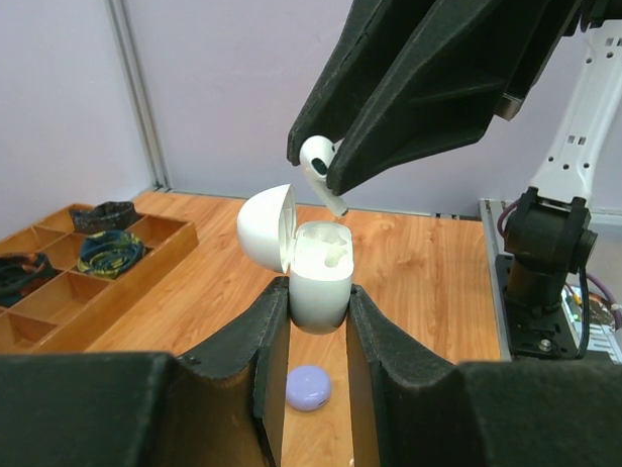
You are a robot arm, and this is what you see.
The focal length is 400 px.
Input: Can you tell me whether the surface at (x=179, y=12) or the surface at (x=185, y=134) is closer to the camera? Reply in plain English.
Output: The closer one is the surface at (x=179, y=12).
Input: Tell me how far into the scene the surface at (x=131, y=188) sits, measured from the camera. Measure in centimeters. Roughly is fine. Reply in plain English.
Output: Close to 90cm.
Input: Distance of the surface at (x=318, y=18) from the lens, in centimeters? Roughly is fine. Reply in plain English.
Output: Roughly 70cm.
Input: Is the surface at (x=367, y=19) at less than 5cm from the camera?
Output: no
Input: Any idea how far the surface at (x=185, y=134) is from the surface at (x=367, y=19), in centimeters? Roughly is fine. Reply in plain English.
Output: Around 84cm.
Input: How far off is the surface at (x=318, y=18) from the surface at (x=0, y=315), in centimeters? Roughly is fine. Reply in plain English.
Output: roughly 65cm
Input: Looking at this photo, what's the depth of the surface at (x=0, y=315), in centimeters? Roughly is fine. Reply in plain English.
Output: 46cm or so.
